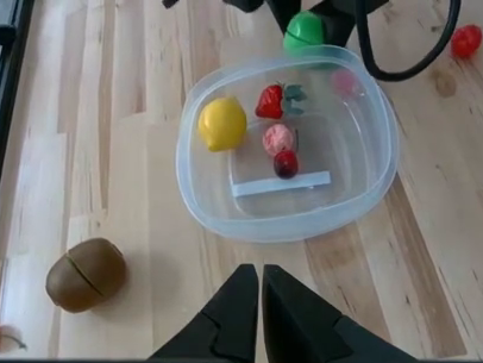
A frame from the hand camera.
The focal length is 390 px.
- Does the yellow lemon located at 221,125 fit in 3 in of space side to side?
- Yes.
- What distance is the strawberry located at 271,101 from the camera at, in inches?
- 13.5 in.
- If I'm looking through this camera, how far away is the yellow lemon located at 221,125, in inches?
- I'd say 13.5 in.
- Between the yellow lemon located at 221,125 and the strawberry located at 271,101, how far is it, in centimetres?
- Close to 5.0 cm.
